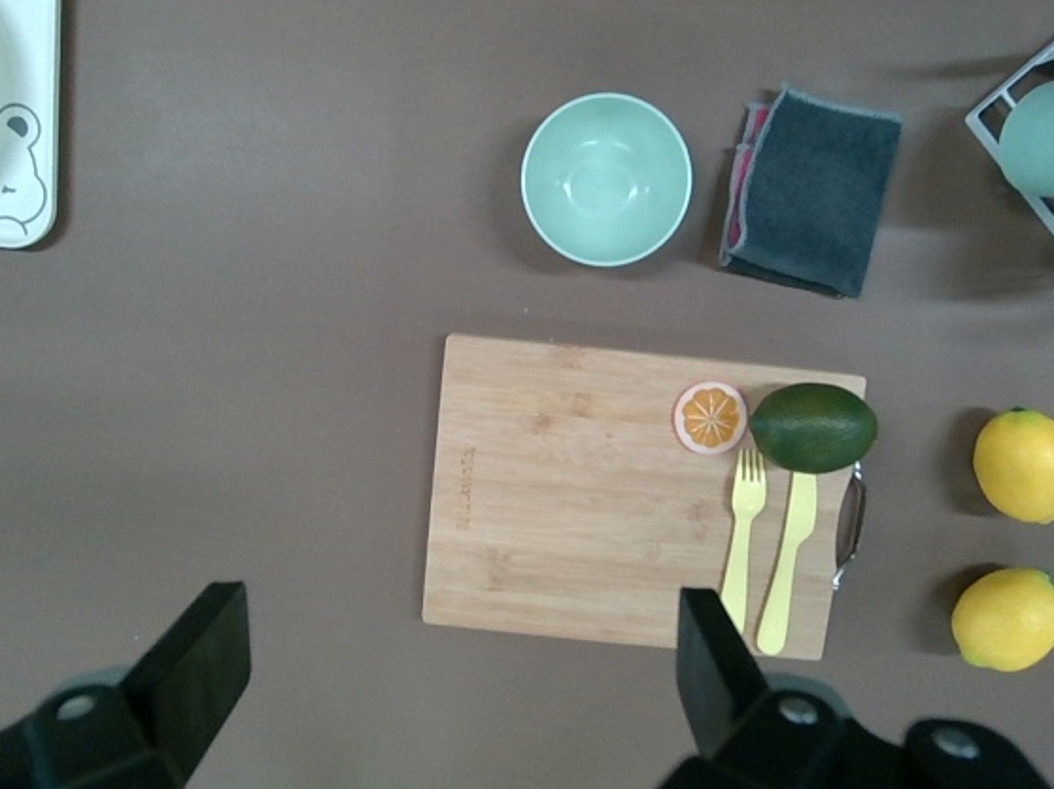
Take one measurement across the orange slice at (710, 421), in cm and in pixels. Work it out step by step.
Physical size ≈ 5.7 cm
Endpoints: (710, 382), (710, 453)
Size in pixels = 453 − 382 = 71 px
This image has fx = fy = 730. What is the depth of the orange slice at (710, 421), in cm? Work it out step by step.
Distance from the camera = focal length × physical size ÷ size in pixels = 730 × 5.7 ÷ 71 = 58.6 cm
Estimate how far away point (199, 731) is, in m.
0.13
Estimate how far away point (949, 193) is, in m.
0.57
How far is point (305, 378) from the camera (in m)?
0.59
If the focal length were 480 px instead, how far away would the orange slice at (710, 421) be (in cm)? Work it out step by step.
Distance from the camera = focal length × physical size ÷ size in pixels = 480 × 5.7 ÷ 71 = 38.5 cm
